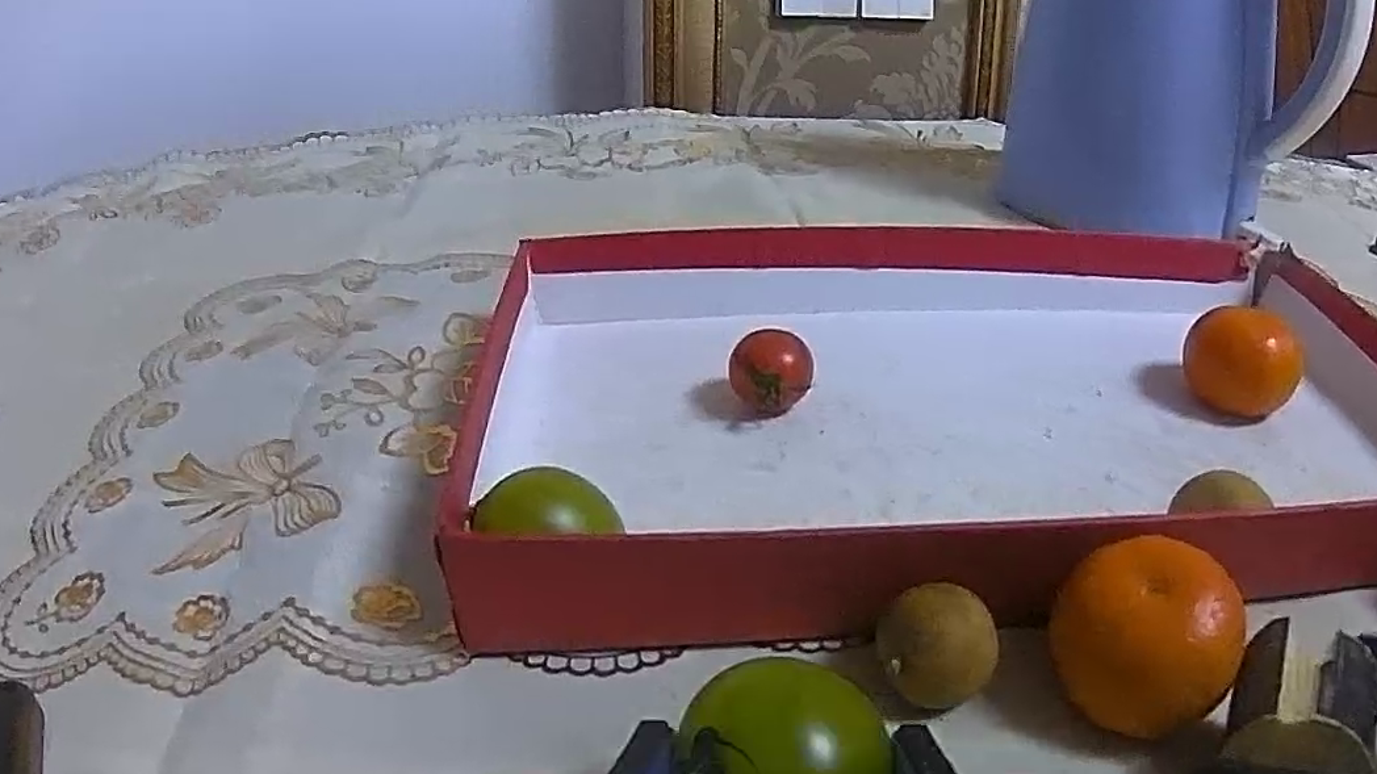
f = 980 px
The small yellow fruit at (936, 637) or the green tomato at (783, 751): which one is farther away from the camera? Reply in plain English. I think the small yellow fruit.
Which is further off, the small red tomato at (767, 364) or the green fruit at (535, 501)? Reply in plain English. The small red tomato, it's more distant.
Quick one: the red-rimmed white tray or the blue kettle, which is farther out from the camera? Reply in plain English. That would be the blue kettle.
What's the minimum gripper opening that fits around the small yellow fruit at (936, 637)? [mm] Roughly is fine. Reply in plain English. About 25 millimetres across.
